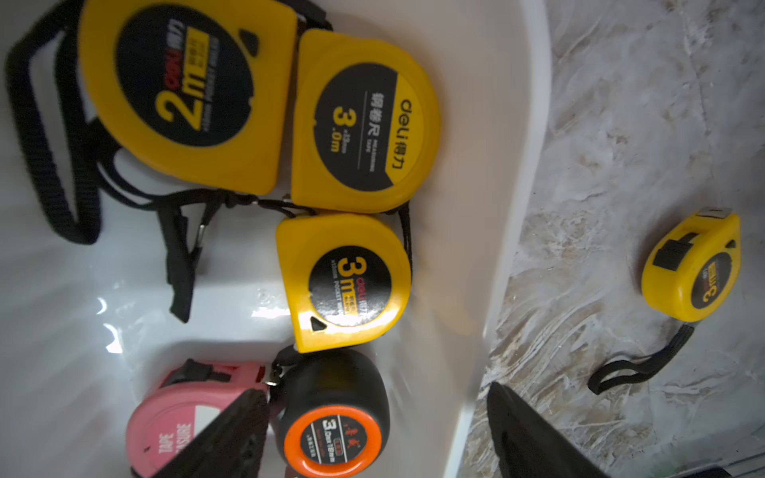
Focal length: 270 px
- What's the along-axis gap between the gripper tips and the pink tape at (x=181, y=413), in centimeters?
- 1.5 centimeters
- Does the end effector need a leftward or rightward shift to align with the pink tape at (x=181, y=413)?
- Left
